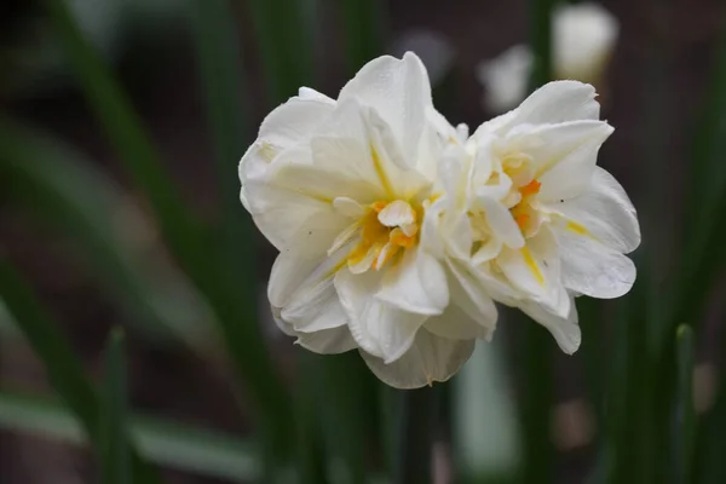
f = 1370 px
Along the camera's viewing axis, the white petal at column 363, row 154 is twenty-five centimetres out.
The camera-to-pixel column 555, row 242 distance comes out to twenty-five centimetres.
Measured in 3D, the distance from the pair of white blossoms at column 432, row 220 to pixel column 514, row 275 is two centimetres.
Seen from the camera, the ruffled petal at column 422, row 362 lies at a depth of twenty-six centimetres.
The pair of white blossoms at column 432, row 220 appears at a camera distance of twenty-four centimetres.
